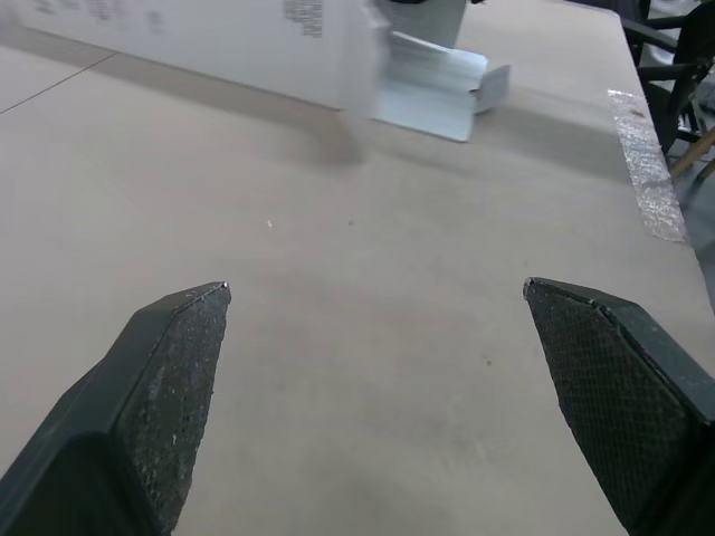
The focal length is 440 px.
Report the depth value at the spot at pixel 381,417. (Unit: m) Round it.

Its depth is about 0.15 meters.

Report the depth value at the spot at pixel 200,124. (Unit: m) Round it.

Its depth is about 0.26 meters.

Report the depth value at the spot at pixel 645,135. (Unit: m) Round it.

Its depth is about 0.32 meters.

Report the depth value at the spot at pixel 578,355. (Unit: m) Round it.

Its depth is about 0.08 meters.

